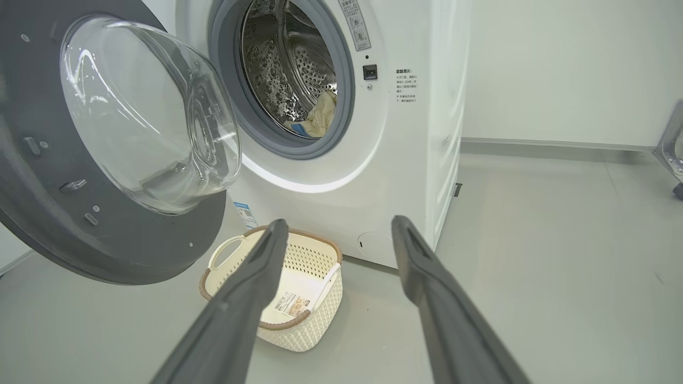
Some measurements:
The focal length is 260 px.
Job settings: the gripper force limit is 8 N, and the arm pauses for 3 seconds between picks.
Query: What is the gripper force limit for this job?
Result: The gripper force limit is 8 N.
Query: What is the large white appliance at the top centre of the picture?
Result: It is a front-loading washing machine.
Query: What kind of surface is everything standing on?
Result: A smooth, pale grey floor
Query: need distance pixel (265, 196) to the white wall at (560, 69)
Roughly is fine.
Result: 950 millimetres
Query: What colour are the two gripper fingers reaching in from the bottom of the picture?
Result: Grey
